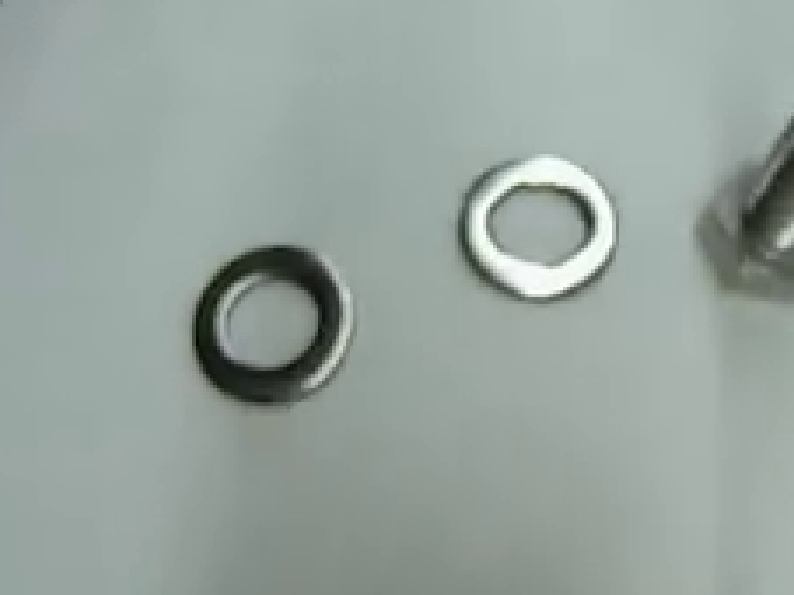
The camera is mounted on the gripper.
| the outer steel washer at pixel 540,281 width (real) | 3.4 cm. |
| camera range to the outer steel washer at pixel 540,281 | 15.7 cm. |
